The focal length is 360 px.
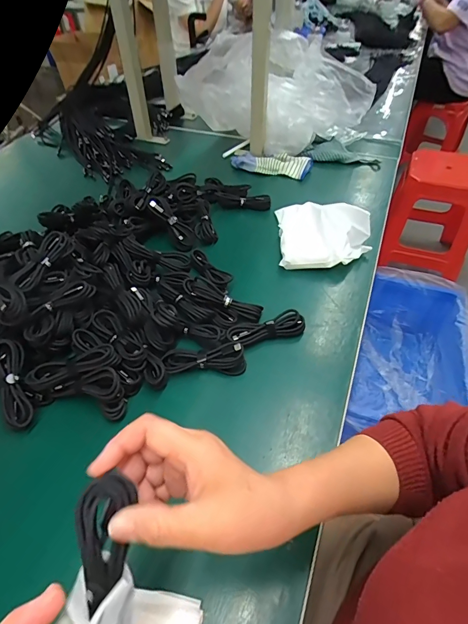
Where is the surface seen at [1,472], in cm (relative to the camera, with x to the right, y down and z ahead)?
(-27.0, 18.6, 41.9)

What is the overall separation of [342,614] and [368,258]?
51.7 centimetres

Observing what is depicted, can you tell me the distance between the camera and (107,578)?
0.211 meters

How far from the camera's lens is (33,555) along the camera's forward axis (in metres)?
0.387

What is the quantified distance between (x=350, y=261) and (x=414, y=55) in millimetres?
1110

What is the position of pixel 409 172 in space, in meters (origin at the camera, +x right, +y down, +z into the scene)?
(0.779, -0.616, 1.595)

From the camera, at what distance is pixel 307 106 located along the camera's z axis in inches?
31.33

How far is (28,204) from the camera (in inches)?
32.22

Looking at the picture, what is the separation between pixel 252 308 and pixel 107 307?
217 millimetres

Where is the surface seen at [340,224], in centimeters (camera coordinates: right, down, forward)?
(18.6, -15.3, 62.9)

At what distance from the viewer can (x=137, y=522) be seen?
213 mm

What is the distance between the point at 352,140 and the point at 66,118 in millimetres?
788

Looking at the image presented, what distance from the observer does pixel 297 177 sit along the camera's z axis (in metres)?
0.835

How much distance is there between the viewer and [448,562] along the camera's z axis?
0.205 m

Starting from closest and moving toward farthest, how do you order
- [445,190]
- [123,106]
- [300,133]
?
[300,133] → [123,106] → [445,190]

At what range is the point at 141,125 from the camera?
968mm

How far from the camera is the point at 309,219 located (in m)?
0.640

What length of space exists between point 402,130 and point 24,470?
113.0 cm

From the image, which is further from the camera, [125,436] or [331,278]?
[331,278]

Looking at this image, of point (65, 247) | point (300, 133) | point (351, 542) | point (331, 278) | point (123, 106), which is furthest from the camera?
point (123, 106)

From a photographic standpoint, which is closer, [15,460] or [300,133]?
[15,460]

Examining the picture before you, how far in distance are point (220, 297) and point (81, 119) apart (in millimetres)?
770

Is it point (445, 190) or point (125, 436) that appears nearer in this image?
point (125, 436)
